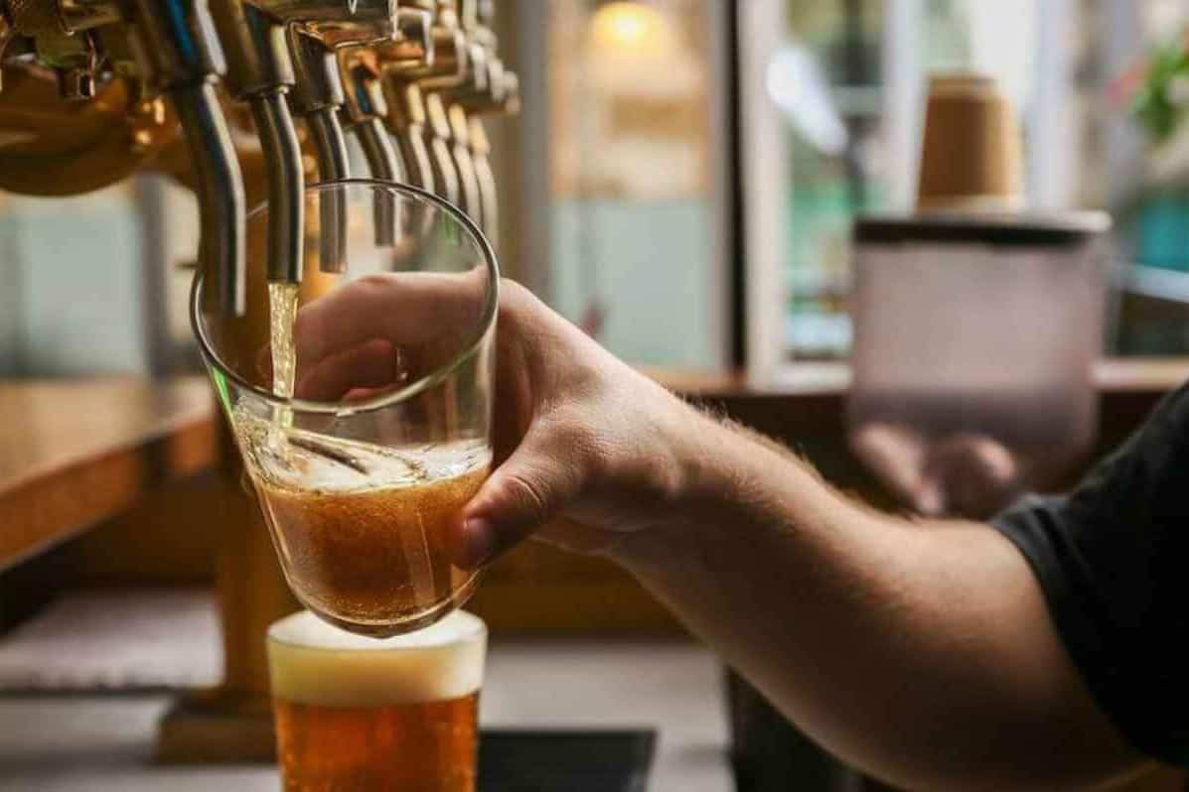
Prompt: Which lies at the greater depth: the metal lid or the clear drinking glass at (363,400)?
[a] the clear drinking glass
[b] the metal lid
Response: b

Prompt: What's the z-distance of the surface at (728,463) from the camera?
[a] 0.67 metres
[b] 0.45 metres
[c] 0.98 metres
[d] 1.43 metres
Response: c

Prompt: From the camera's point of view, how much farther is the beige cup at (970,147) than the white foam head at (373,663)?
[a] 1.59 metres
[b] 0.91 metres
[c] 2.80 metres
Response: b

